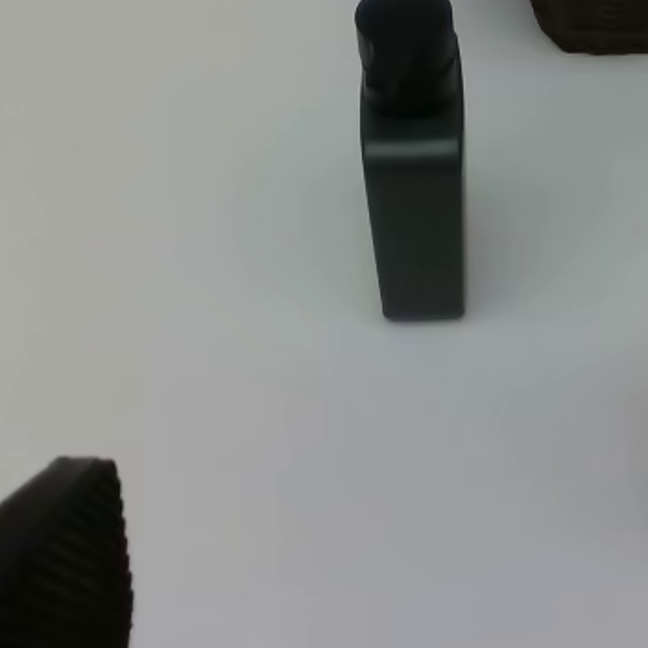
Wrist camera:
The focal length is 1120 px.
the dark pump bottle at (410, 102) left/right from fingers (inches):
0.6 to the left
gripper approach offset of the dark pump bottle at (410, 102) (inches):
9.2
